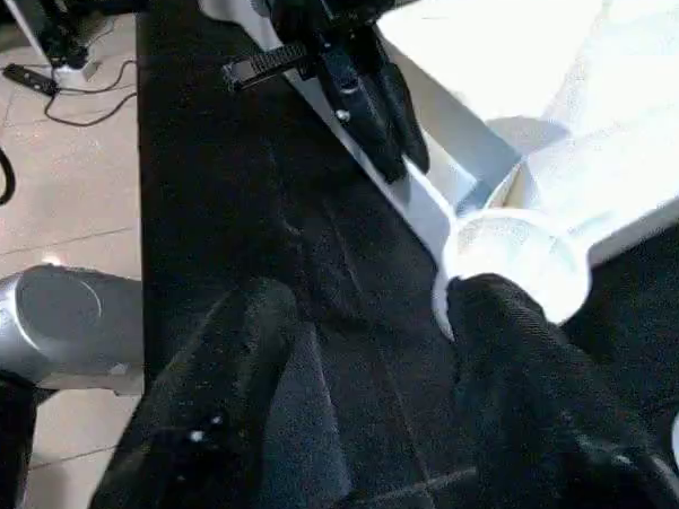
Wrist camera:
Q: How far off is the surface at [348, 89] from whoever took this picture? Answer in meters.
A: 0.194 m
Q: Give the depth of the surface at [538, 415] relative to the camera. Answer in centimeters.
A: 6.6 cm
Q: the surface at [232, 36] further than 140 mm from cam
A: yes
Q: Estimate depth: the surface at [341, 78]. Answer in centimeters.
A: 19.4 cm
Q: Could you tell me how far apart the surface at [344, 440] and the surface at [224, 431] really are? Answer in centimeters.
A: 10.8 cm
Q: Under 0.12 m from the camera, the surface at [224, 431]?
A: yes
